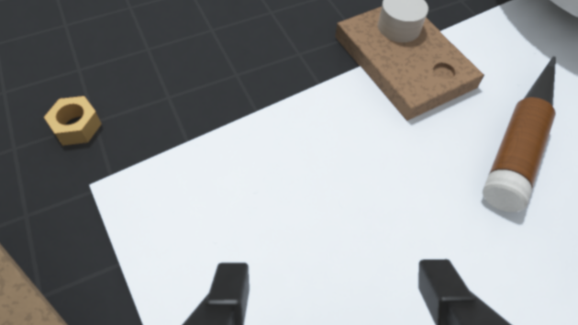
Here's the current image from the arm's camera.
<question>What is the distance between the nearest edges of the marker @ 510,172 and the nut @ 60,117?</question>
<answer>17.3cm</answer>
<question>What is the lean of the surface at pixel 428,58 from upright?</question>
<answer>90°</answer>
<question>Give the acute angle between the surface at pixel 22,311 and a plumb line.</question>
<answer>54°</answer>
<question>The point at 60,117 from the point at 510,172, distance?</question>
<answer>19.8cm</answer>
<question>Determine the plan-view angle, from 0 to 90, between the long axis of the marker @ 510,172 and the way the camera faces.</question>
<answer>27°</answer>
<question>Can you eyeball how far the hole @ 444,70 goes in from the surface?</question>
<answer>0.3cm</answer>
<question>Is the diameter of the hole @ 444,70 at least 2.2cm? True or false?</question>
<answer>false</answer>
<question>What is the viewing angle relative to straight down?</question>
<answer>31°</answer>
